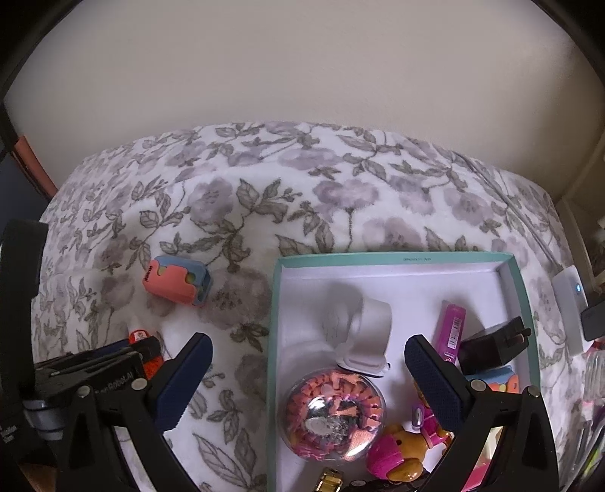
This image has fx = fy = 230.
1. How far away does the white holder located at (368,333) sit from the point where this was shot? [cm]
~12.1 centimetres
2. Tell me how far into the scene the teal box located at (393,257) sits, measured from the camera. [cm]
~17.7 centimetres
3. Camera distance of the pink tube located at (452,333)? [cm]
~15.5 centimetres
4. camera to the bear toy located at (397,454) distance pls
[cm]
~9.9 centimetres
